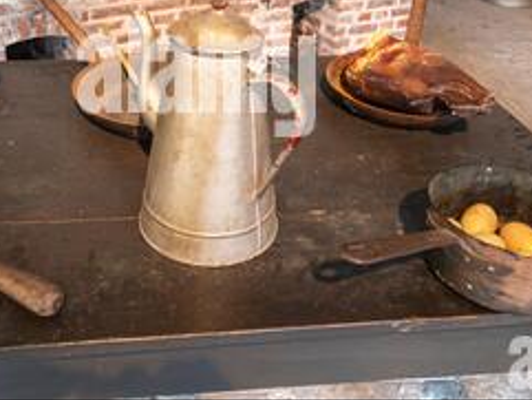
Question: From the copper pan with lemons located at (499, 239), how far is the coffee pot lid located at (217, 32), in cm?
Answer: About 45.6 cm

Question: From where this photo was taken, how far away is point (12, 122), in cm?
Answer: About 152.0 cm

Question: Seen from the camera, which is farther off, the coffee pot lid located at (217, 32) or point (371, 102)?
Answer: Point (371, 102)

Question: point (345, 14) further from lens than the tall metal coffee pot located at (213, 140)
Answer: Yes

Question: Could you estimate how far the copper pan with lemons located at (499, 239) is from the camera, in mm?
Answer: About 1148 mm

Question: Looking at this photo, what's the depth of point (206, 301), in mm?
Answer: About 1123 mm

